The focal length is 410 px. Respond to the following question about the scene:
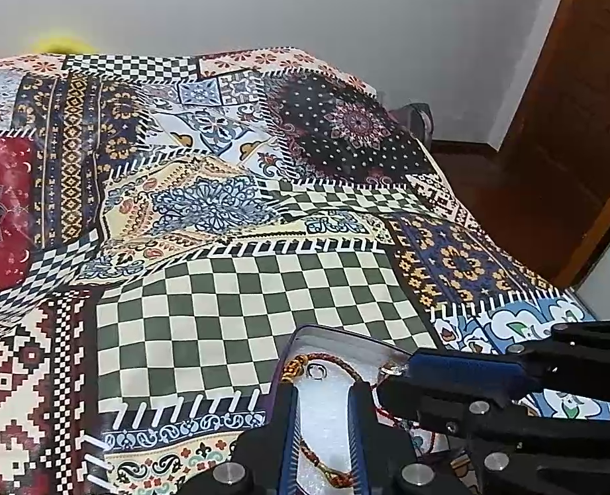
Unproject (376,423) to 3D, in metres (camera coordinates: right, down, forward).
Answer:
(0.018, 0.043, 0.093)

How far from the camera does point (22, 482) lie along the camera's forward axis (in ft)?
0.45

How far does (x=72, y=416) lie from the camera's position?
0.548 feet

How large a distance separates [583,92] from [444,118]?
71.2 cm

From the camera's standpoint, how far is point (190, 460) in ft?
0.53

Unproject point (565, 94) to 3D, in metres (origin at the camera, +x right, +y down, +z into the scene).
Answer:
(1.203, -0.762, 1.542)

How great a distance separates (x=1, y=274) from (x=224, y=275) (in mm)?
294

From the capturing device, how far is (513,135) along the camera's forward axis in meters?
1.90

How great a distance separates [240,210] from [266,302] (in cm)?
15.5

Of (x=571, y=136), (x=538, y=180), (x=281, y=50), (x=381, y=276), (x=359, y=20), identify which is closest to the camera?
(x=381, y=276)

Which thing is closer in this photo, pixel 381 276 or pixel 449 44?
pixel 381 276

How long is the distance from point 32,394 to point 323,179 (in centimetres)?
44.5

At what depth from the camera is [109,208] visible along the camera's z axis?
0.39m

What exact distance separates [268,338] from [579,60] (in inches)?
78.35

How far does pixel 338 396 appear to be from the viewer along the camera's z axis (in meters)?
0.18

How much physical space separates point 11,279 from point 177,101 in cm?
37.5

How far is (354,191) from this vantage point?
0.55m

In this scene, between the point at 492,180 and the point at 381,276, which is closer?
the point at 381,276

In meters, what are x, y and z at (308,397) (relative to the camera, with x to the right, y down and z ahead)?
(0.001, 0.069, 0.180)

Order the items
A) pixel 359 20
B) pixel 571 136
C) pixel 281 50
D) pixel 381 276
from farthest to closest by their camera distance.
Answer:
pixel 571 136 > pixel 359 20 > pixel 281 50 > pixel 381 276

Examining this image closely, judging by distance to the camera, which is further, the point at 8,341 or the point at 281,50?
the point at 281,50

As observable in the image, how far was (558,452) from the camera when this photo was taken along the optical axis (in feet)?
0.29

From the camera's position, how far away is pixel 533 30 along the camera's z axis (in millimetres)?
1610
